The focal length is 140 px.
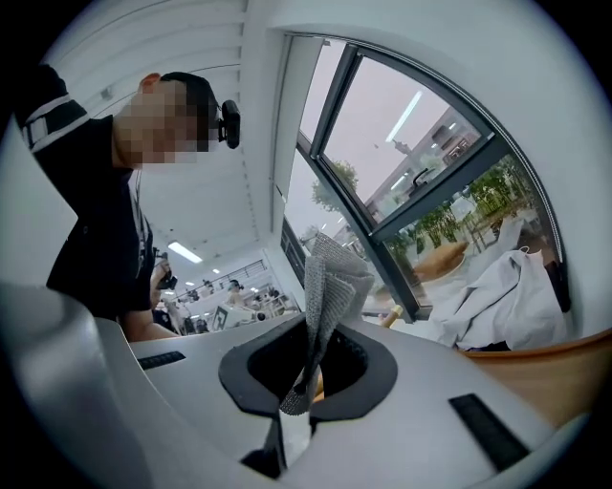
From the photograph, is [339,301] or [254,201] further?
[254,201]

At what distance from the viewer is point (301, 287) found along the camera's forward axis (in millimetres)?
3260

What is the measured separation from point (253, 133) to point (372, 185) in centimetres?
154.9

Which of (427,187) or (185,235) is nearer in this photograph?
(427,187)

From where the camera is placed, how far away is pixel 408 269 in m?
0.91

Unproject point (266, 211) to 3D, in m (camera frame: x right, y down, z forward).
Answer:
(-0.965, -0.662, 2.911)

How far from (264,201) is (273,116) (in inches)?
61.25

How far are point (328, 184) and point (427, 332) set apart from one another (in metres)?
1.18

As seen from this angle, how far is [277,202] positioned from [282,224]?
0.44 m

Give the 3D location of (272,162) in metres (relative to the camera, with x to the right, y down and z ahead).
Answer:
(-0.556, -1.106, 1.804)

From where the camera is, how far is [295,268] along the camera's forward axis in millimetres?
3217

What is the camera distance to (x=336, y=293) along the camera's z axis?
86 mm

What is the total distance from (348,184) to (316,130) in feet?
1.66

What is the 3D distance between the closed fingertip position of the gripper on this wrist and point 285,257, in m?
3.45

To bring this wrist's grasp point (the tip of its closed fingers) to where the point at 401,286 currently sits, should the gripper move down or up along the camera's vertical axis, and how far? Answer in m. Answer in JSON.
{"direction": "down", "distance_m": 0.236}

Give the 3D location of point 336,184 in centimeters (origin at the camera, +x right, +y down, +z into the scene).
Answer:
(17.6, -43.7, 103.2)

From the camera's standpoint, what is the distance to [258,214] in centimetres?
308.2

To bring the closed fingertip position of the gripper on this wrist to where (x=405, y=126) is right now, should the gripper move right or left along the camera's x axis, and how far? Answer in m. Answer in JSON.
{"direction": "right", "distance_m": 0.435}

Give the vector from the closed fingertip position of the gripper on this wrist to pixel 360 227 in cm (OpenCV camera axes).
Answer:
(32.9, -15.7, 84.7)

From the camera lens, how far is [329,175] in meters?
1.05

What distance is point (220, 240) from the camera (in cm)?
320.7

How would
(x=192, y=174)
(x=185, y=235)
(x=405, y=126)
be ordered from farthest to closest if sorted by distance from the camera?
(x=185, y=235), (x=192, y=174), (x=405, y=126)

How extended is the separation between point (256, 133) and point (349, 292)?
1.99m

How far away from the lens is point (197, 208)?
2085 mm

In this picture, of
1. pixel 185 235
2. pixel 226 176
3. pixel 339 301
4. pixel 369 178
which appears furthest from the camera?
pixel 185 235

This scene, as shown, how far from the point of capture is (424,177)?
0.53 meters

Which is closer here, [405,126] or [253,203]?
[405,126]
